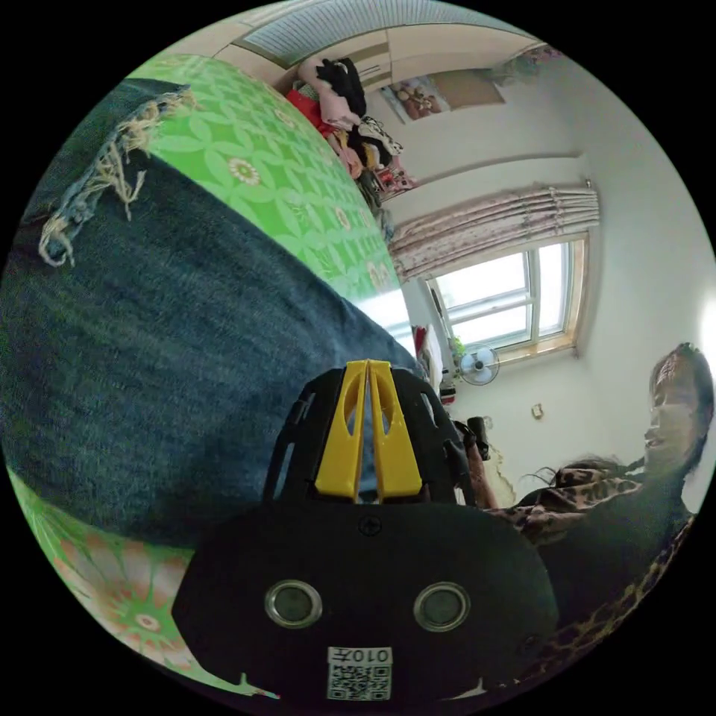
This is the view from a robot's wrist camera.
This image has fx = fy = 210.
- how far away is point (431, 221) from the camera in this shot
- 160.3 centimetres.
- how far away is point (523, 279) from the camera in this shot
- 224.6 centimetres.
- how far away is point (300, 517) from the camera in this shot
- 4.8 centimetres.
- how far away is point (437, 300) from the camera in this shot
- 256.3 centimetres.
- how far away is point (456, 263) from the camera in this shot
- 191.0 centimetres.
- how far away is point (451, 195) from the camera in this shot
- 146.2 centimetres.
